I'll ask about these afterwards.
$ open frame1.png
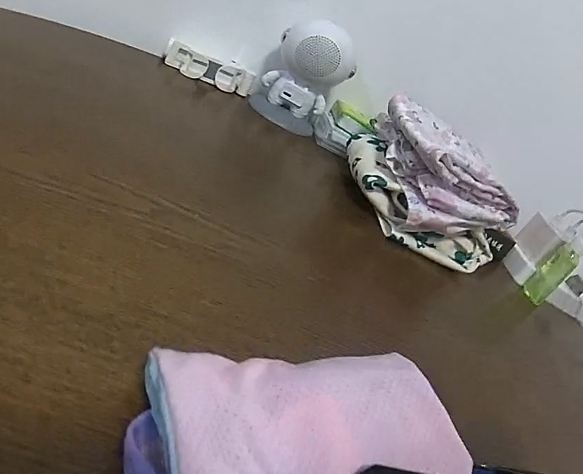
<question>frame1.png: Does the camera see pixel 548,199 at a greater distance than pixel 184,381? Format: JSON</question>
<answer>{"answer": true}</answer>
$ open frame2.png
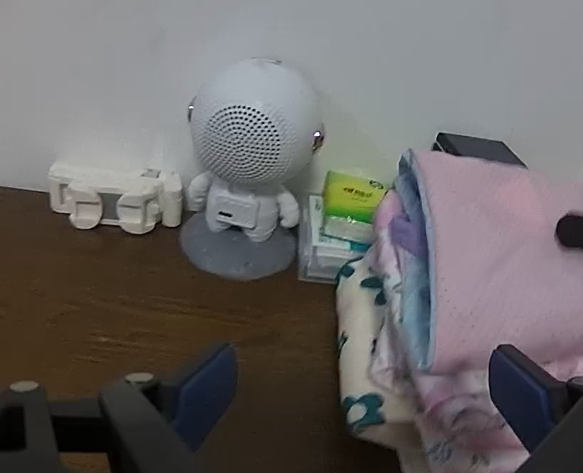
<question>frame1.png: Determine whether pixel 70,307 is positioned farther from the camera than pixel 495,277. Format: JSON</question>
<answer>{"answer": false}</answer>
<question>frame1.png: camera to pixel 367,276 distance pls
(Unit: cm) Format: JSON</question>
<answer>{"answer_cm": 39.5}</answer>
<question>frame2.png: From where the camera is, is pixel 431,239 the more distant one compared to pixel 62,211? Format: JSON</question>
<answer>{"answer": false}</answer>
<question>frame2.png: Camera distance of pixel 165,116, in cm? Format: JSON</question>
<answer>{"answer_cm": 37.8}</answer>
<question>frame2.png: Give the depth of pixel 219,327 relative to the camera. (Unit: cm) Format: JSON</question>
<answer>{"answer_cm": 31.6}</answer>
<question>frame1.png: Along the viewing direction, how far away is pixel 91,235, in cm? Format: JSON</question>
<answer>{"answer_cm": 26.1}</answer>
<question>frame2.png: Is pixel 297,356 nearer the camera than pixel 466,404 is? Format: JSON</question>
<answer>{"answer": false}</answer>
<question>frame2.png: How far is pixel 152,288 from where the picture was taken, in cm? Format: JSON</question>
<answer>{"answer_cm": 33.4}</answer>
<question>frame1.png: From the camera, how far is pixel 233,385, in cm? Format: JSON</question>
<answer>{"answer_cm": 16.9}</answer>
